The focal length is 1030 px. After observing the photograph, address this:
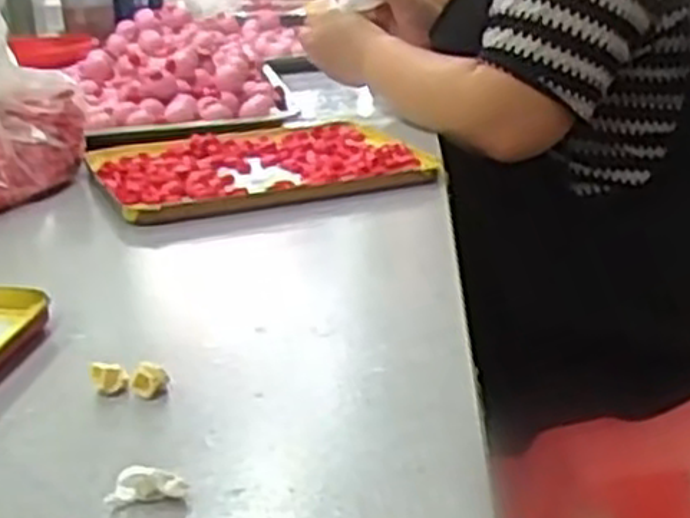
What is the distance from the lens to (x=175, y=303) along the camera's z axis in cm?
56.4

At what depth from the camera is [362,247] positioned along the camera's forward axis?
2.155 ft

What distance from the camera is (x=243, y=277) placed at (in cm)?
58.8

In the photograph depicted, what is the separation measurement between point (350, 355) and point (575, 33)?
1.521 ft

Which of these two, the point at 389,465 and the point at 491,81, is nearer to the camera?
the point at 389,465

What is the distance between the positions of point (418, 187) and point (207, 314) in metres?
0.263

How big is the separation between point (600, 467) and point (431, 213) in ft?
1.502

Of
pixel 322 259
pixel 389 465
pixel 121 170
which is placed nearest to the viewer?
pixel 389 465

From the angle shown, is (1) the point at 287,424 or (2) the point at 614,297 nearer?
(1) the point at 287,424

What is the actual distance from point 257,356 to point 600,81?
0.498m

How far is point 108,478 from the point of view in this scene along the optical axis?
0.389 meters

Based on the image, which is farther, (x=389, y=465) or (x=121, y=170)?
(x=121, y=170)

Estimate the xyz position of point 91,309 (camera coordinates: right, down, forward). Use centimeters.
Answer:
(-13.7, 2.7, 55.4)

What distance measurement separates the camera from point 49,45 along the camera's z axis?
1406 millimetres

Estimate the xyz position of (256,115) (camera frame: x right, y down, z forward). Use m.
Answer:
(-0.081, -0.131, 0.946)

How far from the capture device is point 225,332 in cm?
52.3

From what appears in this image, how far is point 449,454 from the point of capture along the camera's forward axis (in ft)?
1.311

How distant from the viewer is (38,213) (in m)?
0.748

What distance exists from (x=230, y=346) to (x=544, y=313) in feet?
1.818

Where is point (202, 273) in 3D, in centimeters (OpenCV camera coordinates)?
(-8.5, 0.9, 61.8)

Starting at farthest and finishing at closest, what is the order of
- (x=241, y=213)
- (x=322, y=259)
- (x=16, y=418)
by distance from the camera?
(x=241, y=213) > (x=322, y=259) > (x=16, y=418)

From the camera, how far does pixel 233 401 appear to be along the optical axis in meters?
0.450

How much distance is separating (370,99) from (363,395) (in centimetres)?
69.5
